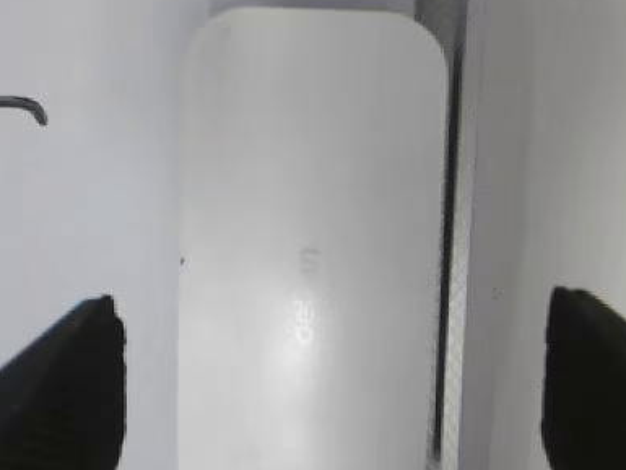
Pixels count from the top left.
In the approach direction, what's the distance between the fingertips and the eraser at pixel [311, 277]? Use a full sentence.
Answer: Along the gripper's pointing direction, the eraser at pixel [311, 277] lies ahead of the fingertips by 7.8cm.
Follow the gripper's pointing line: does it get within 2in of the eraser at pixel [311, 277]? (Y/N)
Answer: Y.
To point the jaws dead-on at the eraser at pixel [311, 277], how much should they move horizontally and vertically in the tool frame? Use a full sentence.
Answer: The alignment correction needed for the eraser at pixel [311, 277] in the gripper frame is 0.4cm to the left and 3.5cm down.
